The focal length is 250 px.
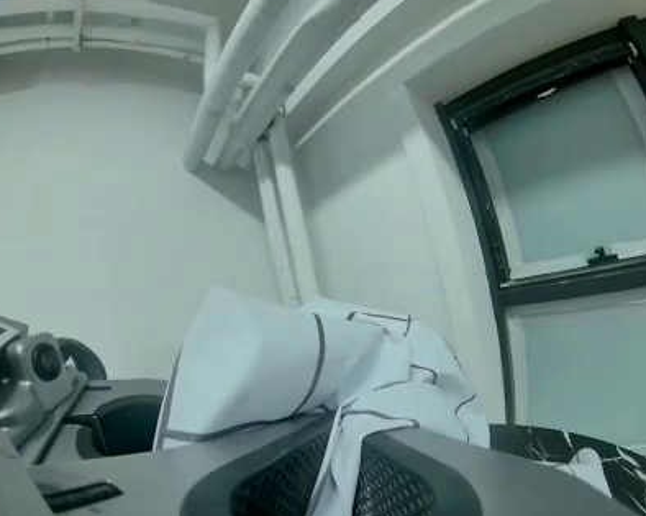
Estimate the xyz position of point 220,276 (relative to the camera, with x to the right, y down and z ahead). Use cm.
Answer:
(-58.2, 9.5, 135.2)

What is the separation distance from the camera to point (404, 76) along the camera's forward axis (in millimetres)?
836

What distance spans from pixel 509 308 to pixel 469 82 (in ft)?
3.244

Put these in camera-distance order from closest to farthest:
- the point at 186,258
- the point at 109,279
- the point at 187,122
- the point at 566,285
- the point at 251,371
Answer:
the point at 251,371
the point at 566,285
the point at 109,279
the point at 186,258
the point at 187,122

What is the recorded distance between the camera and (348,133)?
1095 millimetres

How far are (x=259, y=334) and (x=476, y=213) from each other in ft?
3.526

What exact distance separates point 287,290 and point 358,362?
1.120 meters

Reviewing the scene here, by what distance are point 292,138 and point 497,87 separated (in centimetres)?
107.5

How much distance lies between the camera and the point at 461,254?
75.7cm

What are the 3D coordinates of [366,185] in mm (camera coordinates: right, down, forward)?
(185, -315, 1051)

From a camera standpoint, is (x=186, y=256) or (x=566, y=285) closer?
(x=566, y=285)

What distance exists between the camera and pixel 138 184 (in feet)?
3.894

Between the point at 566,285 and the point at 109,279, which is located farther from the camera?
the point at 109,279

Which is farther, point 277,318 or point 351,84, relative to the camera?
point 351,84

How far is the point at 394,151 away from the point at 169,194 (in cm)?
119.8

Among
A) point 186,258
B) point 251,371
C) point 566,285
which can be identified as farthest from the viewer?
point 186,258

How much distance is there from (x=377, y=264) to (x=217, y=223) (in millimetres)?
970

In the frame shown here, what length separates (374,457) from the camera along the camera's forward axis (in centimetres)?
6.9

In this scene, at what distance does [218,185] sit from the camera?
1.489m

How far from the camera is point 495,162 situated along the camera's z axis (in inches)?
35.74

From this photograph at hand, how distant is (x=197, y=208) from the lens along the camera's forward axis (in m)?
1.370

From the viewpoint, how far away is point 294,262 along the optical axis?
115.6 centimetres

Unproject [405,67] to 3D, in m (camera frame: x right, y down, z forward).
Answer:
(0.307, -0.750, 0.823)
